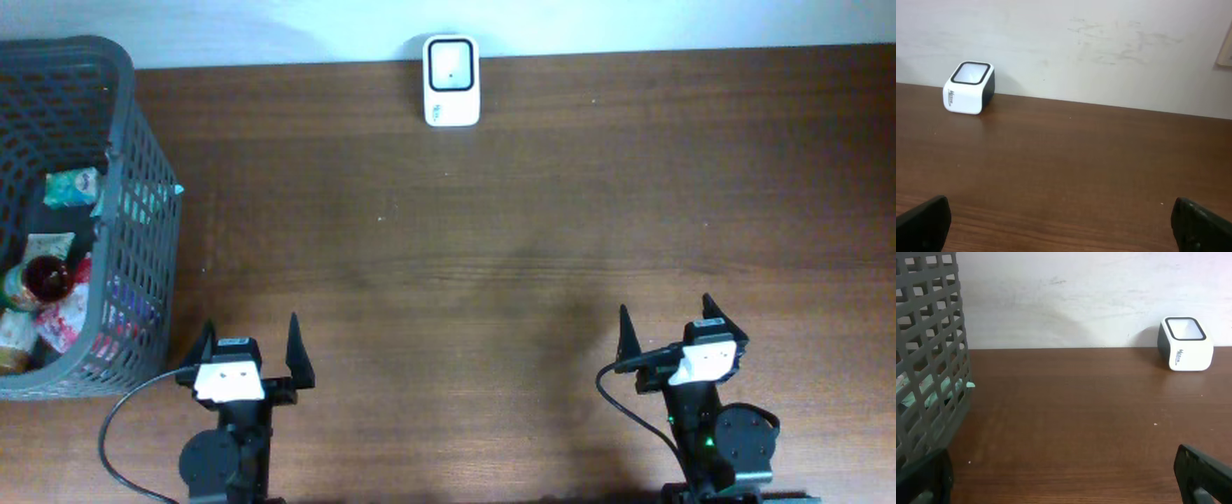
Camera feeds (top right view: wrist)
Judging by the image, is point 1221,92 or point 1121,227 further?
point 1221,92

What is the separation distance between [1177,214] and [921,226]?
9.6 centimetres

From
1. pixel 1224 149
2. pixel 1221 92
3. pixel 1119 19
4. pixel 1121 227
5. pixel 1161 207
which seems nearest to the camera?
pixel 1121 227

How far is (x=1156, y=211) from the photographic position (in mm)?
318

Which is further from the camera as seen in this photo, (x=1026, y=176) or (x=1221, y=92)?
(x=1221, y=92)

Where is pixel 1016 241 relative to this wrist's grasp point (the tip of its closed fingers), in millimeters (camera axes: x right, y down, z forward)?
(-52, 99, 164)

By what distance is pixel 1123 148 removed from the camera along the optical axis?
0.448 meters

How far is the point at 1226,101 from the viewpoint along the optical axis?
60.5 cm

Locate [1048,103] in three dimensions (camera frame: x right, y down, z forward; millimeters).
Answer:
(-40, -61, 608)

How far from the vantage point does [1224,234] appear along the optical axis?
6.7 cm

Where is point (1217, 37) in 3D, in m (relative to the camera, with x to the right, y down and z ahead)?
(0.356, -0.206, 0.529)

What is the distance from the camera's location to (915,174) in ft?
1.099

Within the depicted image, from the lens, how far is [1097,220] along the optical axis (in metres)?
0.296

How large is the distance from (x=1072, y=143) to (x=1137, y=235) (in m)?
0.209

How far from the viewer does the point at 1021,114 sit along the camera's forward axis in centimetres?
54.0

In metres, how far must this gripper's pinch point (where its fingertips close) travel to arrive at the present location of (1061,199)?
0.236

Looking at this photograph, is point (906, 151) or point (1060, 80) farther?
point (1060, 80)

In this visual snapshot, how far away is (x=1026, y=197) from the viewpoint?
0.318m

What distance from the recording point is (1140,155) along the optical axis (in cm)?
43.5

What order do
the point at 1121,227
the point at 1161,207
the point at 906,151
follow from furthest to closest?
the point at 906,151
the point at 1161,207
the point at 1121,227

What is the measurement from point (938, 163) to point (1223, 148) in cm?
55.6

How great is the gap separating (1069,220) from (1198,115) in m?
0.517

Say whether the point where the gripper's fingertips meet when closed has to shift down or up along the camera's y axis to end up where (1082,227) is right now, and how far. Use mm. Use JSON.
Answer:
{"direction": "down", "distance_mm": 93}

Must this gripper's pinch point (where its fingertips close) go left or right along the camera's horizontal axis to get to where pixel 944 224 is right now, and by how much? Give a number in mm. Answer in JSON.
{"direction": "left", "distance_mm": 47}

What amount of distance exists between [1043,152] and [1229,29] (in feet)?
1.657

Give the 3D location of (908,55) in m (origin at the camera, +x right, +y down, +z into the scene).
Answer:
(-0.421, -0.193, 0.602)

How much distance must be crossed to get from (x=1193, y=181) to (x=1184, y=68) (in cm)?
31.2
